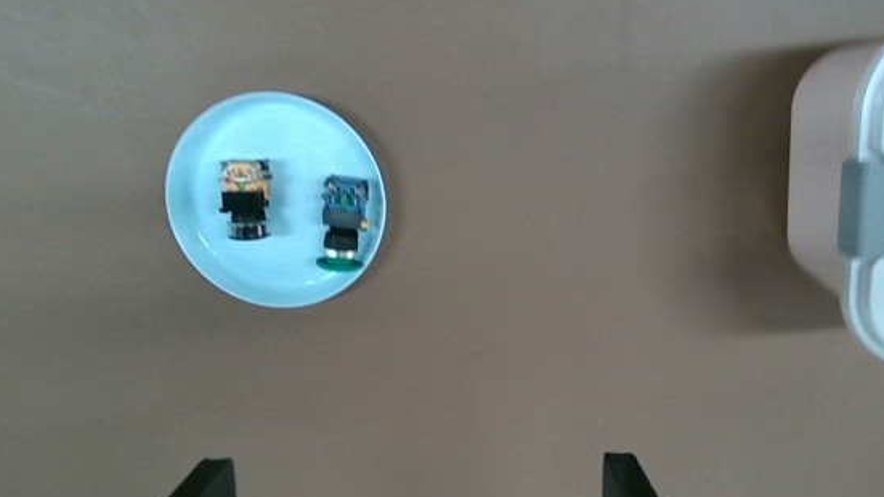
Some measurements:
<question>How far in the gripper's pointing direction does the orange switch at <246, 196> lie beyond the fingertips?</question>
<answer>354 millimeters</answer>
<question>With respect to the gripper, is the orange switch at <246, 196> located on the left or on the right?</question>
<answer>Left</answer>
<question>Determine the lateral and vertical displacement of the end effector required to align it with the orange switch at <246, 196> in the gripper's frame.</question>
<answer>168 millimeters to the left, 62 millimeters up</answer>
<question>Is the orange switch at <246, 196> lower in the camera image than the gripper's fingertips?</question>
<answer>No</answer>
